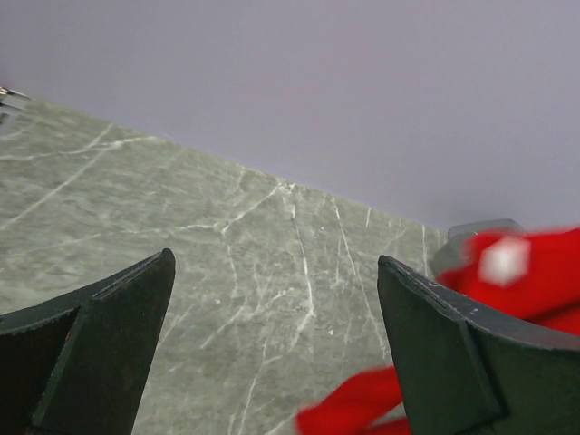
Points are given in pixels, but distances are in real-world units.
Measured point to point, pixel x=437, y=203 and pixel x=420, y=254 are 0.118 metres apart.
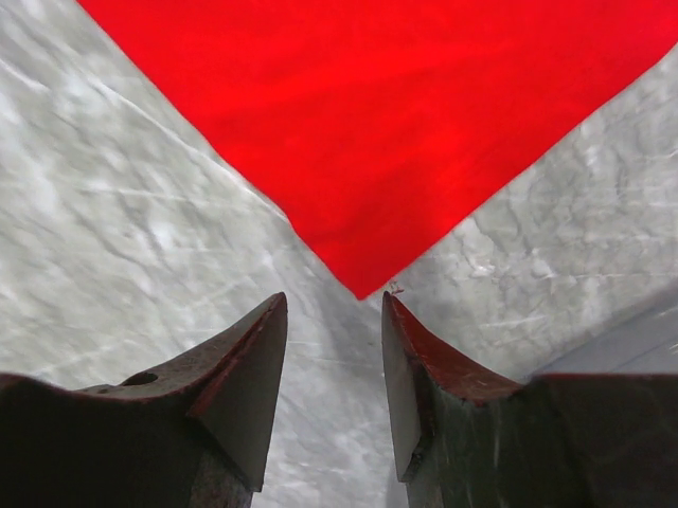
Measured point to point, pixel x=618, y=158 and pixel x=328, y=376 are 0.154 metres apart.
